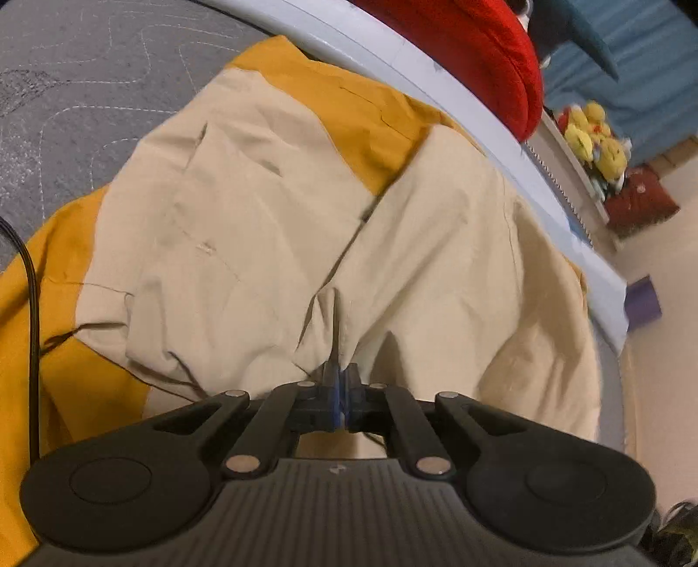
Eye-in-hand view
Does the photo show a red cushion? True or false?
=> True
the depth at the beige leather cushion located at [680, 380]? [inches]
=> I'd need a view that shows the beige leather cushion, and this one doesn't.
